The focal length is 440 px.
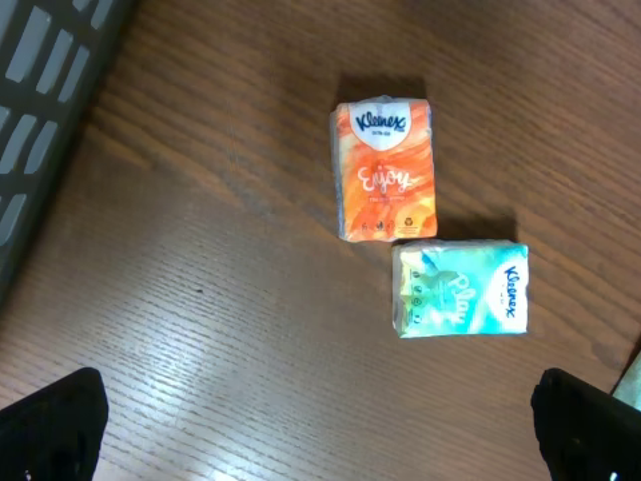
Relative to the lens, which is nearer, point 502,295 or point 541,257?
point 502,295

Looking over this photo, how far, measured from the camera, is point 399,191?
23.4 cm

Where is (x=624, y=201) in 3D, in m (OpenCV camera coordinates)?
(0.194, -0.025, 0.277)

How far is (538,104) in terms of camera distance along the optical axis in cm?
26.6

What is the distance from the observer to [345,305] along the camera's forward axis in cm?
26.6

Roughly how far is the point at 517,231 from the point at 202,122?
20.2 centimetres

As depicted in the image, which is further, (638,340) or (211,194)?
(638,340)

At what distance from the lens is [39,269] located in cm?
24.7

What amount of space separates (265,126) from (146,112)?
6.8cm

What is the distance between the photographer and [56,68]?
0.573 ft

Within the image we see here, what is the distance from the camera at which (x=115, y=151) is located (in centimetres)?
24.5

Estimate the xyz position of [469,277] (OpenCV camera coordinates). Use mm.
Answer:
(82, 20, 240)

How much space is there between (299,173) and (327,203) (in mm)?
25

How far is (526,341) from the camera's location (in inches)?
11.02

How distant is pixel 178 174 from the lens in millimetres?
250

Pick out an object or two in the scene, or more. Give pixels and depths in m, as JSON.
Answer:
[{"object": "teal tissue pack", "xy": [461, 289], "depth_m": 0.239}, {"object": "orange tissue pack", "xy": [383, 169], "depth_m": 0.232}]

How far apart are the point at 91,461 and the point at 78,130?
0.207m

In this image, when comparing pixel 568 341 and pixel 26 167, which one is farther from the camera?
pixel 568 341
